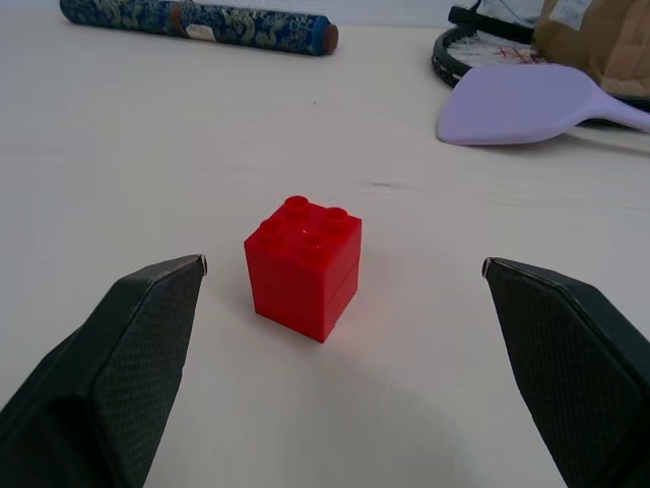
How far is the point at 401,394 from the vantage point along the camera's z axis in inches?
4.91

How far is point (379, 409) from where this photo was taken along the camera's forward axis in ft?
0.40

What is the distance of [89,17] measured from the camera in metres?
0.51

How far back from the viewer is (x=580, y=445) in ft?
0.21

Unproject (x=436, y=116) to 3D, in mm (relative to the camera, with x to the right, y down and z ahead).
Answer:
(89, -95, 308)

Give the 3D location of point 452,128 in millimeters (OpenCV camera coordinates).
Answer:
(91, -77, 277)

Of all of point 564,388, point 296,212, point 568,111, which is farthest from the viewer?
point 568,111

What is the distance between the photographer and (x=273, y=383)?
5.07 inches

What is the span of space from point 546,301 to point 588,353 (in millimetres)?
12

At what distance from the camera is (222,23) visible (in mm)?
445

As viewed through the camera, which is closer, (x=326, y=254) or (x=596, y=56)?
(x=326, y=254)

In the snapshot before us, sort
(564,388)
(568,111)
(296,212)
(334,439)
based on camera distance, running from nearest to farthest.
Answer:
(564,388)
(334,439)
(296,212)
(568,111)

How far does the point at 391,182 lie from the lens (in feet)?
0.75

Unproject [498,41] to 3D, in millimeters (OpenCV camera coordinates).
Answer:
(192, -215, 432)

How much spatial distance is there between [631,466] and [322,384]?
0.09 metres

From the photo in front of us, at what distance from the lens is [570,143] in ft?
0.91

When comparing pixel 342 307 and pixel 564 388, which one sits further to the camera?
pixel 342 307

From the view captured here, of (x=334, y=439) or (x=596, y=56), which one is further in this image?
(x=596, y=56)

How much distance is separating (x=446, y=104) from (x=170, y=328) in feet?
0.93

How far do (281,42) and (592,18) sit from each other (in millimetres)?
282

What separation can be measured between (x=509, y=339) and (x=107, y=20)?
598 mm

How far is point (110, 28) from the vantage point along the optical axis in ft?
1.69
